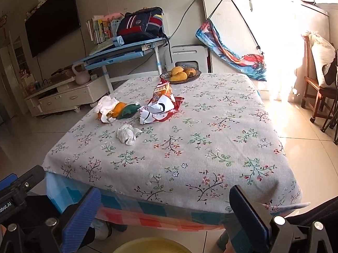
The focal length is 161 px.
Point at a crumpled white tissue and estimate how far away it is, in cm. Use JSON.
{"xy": [127, 134], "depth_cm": 29.0}
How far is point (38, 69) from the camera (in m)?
1.818
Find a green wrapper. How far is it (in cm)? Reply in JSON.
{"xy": [129, 110], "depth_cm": 35.5}
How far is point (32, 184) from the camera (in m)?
0.125
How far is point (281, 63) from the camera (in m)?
0.933
